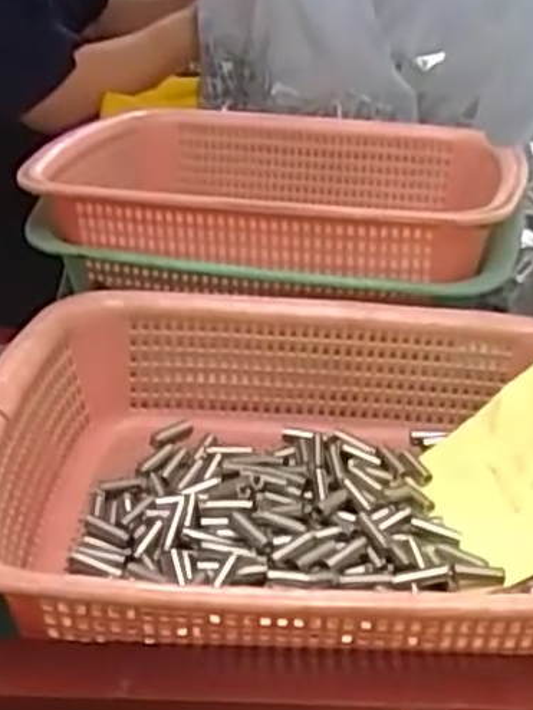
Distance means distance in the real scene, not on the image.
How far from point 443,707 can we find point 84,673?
130mm

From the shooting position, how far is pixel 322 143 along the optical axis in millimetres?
682

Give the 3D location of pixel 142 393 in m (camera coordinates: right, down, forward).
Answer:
(-0.068, 0.021, 0.503)

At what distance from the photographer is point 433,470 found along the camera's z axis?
1.573ft

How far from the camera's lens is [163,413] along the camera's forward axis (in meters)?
0.51

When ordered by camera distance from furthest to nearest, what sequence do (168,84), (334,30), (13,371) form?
(168,84) → (334,30) → (13,371)

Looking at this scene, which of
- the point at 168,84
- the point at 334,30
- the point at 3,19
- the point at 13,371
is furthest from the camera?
the point at 168,84

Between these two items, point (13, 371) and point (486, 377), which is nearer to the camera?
point (13, 371)

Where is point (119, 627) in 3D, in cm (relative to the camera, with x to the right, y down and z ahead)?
(-5.4, 10.0, 33.3)

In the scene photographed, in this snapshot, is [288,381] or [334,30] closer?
[288,381]

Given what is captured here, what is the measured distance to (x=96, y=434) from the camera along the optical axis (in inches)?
19.36

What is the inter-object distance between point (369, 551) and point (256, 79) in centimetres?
59.6

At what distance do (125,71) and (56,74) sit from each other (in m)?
0.09

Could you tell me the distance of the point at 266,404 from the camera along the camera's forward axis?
509mm

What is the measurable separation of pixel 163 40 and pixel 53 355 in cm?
78.2

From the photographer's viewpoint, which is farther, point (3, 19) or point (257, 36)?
point (3, 19)

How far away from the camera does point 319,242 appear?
1.673ft

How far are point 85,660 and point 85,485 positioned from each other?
0.498 feet

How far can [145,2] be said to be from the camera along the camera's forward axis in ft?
4.37

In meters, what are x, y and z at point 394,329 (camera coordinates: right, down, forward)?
(0.070, -0.013, 0.493)

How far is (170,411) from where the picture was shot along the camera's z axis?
1.666 ft

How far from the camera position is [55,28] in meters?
1.01

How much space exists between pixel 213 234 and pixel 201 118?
20.9 centimetres
